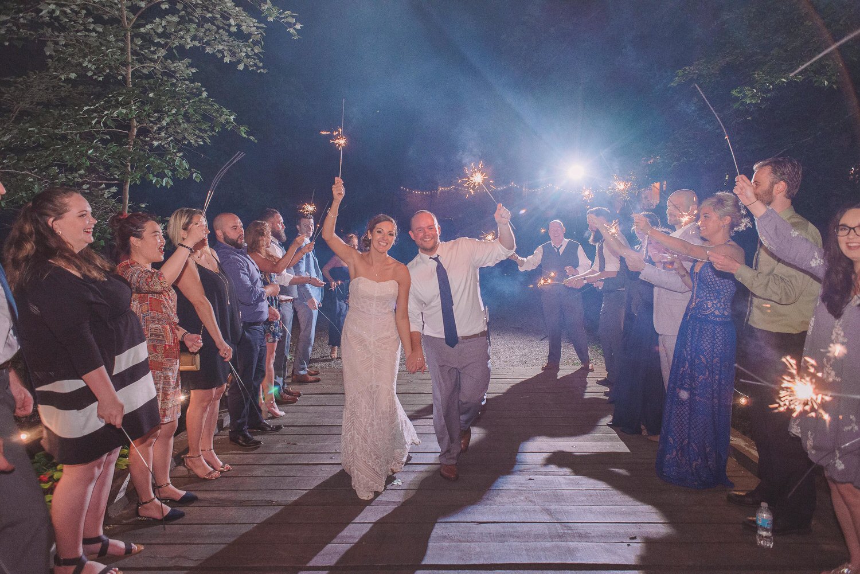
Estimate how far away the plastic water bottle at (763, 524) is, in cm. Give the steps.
Edge pixels: (764, 501), (764, 547)
Real size ≈ 28.6 cm
Size in the image = 547 - 501 = 46 px
Focal length ≈ 480 px
Depth = focal length · real size / size in the image = 480 · 28.6 / 46 = 298.4 cm
